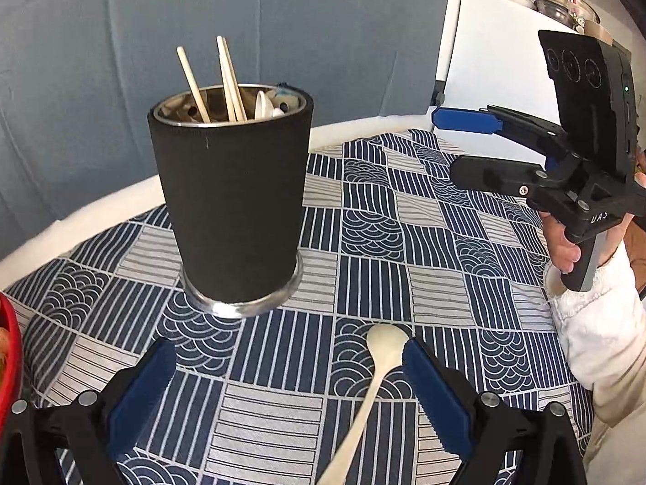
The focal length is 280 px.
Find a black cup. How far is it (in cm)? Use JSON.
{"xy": [234, 210], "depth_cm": 16.1}
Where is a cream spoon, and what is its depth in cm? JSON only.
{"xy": [364, 413], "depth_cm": 17.6}
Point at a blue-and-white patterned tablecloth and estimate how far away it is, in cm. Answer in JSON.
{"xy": [380, 246], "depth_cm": 29.9}
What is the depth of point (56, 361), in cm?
17.8
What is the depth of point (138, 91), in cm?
26.7
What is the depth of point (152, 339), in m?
0.209
